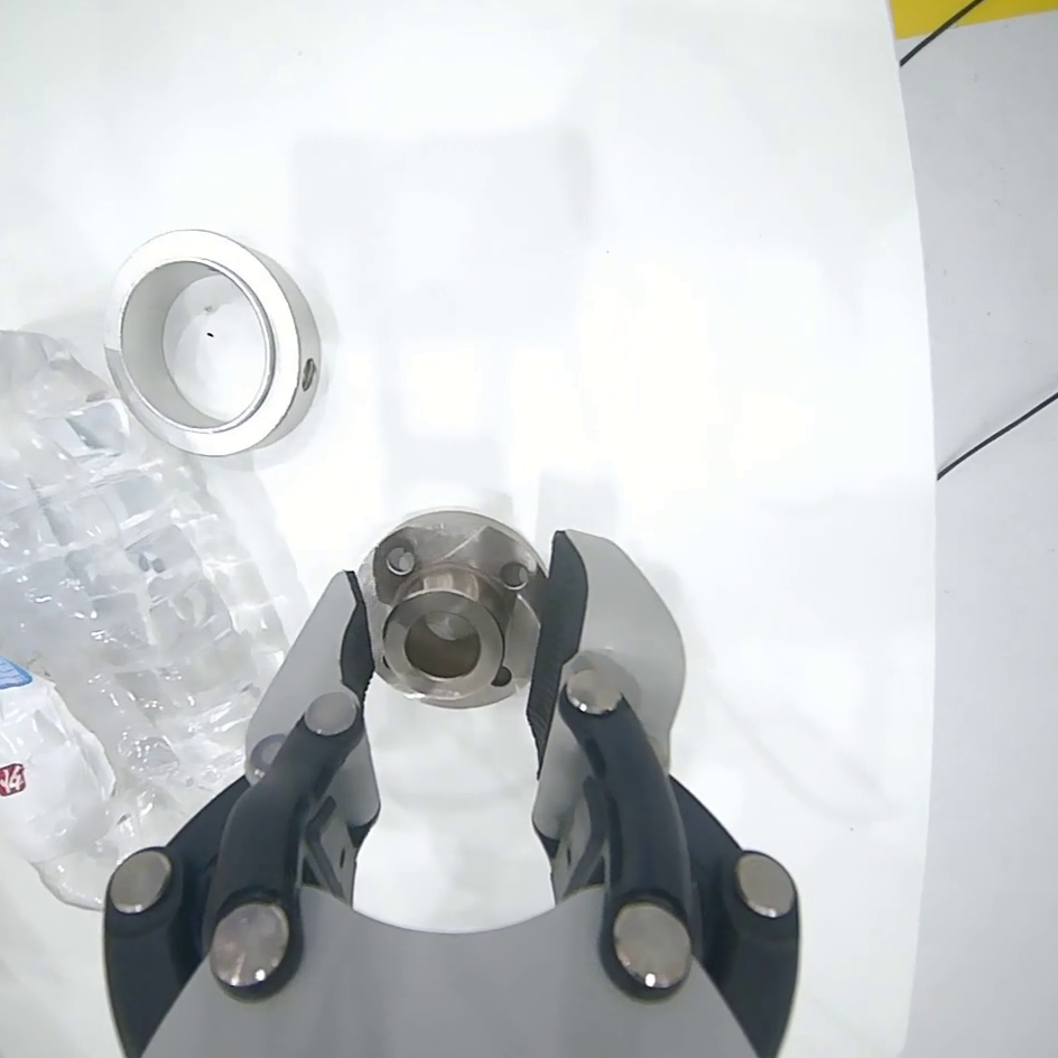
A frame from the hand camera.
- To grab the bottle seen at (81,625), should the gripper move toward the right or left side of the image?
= left
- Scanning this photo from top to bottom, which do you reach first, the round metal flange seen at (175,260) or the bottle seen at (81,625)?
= the round metal flange
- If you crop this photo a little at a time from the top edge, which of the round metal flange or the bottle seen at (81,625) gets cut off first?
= the round metal flange
